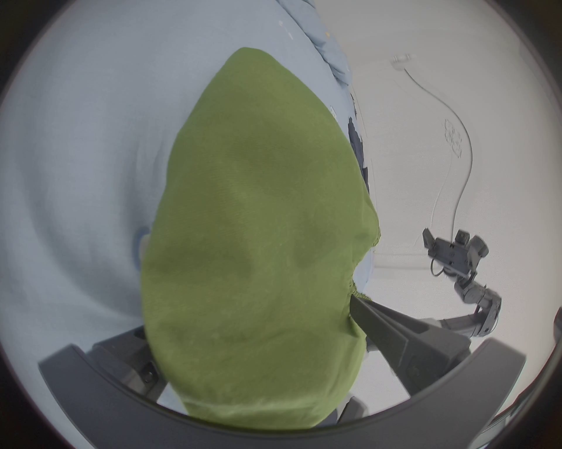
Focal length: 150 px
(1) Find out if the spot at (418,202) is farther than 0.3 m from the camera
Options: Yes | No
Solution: Yes
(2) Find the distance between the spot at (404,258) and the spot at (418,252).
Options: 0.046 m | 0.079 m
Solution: 0.079 m
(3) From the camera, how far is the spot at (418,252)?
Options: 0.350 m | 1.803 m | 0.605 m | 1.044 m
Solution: 0.605 m
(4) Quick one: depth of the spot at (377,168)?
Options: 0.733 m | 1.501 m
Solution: 0.733 m
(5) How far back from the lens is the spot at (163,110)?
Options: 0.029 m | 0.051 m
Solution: 0.051 m
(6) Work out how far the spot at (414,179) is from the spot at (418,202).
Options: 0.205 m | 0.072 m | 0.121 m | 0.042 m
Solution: 0.121 m
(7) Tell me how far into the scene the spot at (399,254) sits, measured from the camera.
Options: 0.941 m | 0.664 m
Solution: 0.664 m
